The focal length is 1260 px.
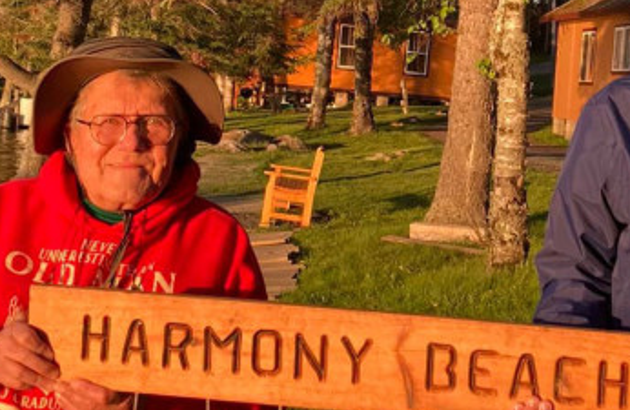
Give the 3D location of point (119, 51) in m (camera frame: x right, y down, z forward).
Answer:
(-0.53, -0.41, 3.52)

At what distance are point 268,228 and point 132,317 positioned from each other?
17.0 metres

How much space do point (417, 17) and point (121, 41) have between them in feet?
136

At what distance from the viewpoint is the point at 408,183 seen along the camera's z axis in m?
27.4

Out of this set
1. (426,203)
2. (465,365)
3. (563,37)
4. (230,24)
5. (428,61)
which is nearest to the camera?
(465,365)

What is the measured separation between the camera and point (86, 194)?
137 inches

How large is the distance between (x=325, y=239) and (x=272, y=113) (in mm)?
37711

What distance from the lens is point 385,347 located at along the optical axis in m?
2.97

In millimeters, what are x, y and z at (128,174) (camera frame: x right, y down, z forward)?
(-491, -80, 3395)

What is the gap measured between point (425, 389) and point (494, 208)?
11.0 m

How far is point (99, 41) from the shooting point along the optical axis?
3615mm

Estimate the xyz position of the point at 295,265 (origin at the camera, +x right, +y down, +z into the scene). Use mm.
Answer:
(-234, 753, 15759)

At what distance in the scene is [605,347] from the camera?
2844 millimetres

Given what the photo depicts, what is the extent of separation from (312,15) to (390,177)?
22013mm

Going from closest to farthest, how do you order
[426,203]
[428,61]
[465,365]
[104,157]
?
[465,365]
[104,157]
[426,203]
[428,61]

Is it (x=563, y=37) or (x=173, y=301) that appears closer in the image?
(x=173, y=301)

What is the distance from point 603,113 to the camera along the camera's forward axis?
3335 millimetres

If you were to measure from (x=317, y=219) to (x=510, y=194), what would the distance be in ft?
25.3

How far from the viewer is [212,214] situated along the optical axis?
3.56 m

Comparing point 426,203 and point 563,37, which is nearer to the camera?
point 426,203

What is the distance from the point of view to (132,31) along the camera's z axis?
2856 centimetres

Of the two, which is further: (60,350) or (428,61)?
(428,61)

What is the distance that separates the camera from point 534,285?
12594 mm
